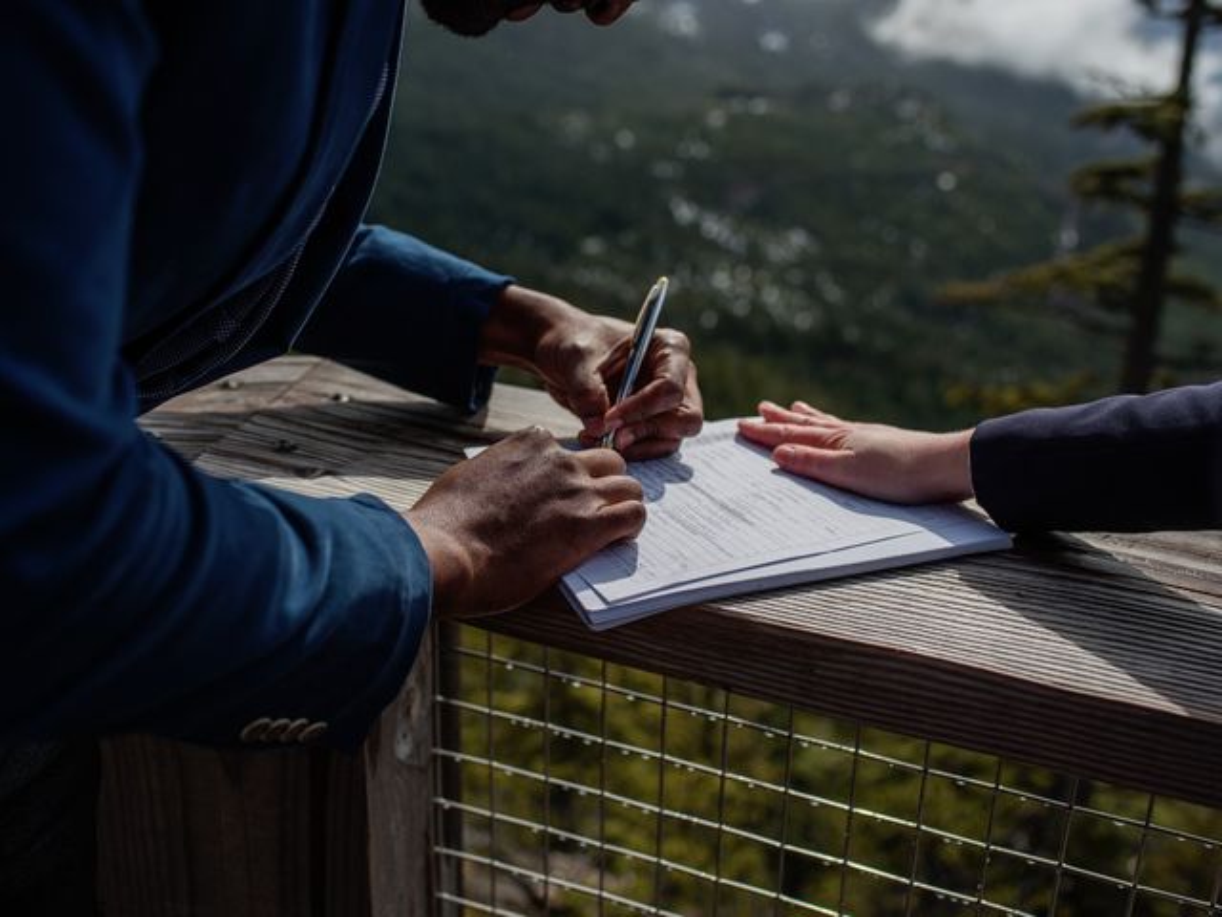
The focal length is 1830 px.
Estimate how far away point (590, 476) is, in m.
1.033
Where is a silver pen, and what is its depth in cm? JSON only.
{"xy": [640, 344], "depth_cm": 122.1}
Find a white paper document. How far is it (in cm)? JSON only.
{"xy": [753, 532], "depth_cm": 104.4}
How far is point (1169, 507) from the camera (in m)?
1.019
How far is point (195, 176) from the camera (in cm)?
84.4
